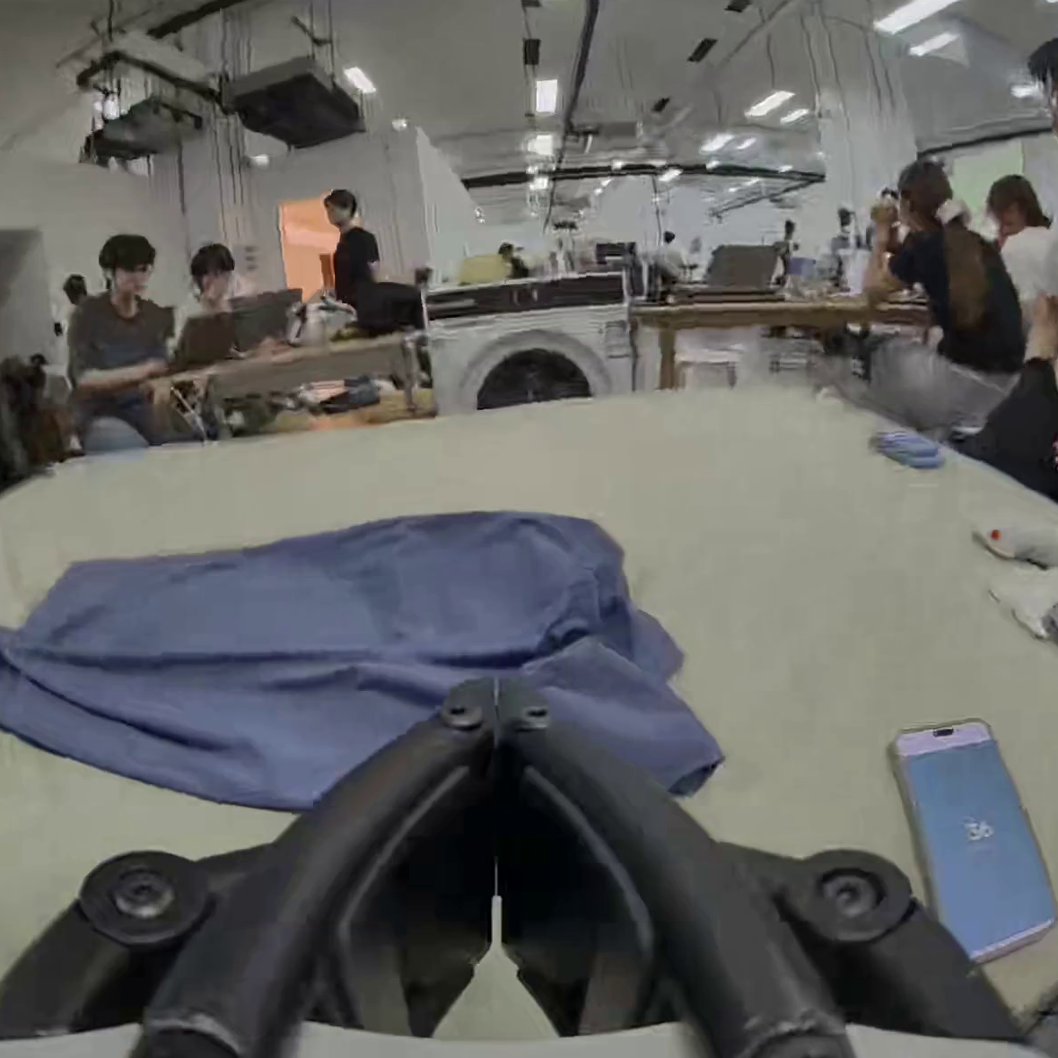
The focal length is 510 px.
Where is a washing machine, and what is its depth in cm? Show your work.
Location: (507, 344)
Edges: (430, 352), (630, 330)
Apparent span = √((630 - 430)² + (352 - 330)²) = 201 px
Physical span ≈ 58.1 cm
Distance from the camera = focal length · physical span / apparent span = 510 · 58.1 / 201 = 147.4 cm
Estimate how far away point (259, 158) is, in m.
5.382
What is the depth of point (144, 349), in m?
1.696
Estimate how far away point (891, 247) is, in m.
1.070
